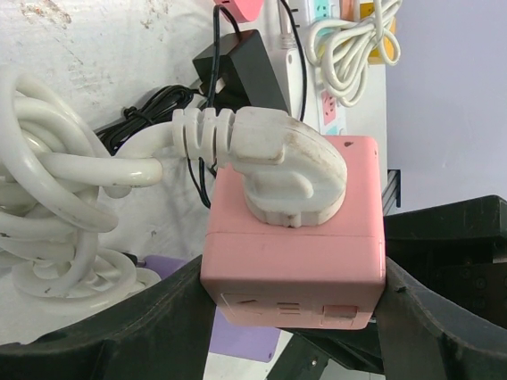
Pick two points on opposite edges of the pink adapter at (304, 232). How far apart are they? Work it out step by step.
Actual span ≈ 5.6 cm
Edge pixels: (207, 232), (383, 232)
Span in the image = 383 - 207 = 176 px
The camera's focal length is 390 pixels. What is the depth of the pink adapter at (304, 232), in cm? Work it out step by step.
Distance from the camera = focal length * actual span / span in the image = 390 * 5.6 / 176 = 12.4 cm
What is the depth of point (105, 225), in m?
0.121
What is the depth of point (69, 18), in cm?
18.1
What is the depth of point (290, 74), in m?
0.318
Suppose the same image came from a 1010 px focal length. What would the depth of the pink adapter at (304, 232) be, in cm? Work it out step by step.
Distance from the camera = focal length * actual span / span in the image = 1010 * 5.6 / 176 = 32.1 cm
